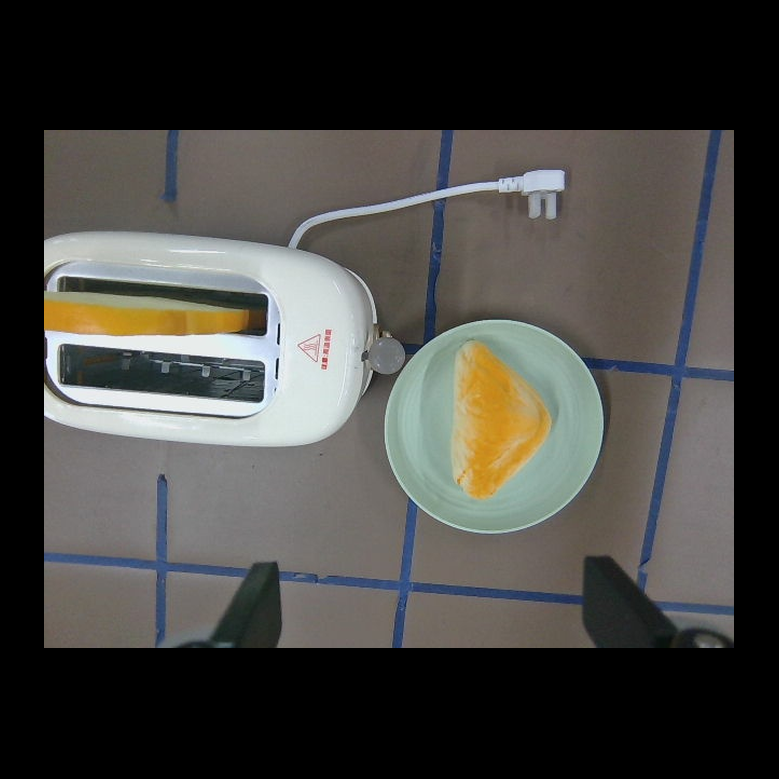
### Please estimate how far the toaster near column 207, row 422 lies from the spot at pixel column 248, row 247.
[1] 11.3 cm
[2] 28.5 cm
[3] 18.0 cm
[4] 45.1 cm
[1]

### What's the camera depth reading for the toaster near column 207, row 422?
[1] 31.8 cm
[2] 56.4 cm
[1]

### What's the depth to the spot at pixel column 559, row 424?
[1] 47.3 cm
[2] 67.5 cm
[1]

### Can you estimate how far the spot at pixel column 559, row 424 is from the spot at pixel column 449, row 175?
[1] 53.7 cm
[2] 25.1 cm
[2]

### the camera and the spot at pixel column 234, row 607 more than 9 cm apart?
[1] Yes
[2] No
[1]

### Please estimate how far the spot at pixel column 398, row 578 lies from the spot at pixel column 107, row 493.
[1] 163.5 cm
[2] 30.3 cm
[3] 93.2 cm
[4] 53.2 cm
[2]

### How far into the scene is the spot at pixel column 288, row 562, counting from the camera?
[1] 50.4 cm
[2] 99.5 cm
[1]

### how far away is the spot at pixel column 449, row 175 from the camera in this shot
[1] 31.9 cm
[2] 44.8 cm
[2]

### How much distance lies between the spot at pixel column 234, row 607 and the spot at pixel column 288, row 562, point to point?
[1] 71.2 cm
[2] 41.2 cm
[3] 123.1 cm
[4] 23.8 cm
[2]

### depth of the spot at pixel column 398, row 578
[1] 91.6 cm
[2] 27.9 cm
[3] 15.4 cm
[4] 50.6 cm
[4]

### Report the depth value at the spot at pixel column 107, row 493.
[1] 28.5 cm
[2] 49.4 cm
[2]

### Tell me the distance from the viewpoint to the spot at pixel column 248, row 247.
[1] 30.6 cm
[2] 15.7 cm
[1]

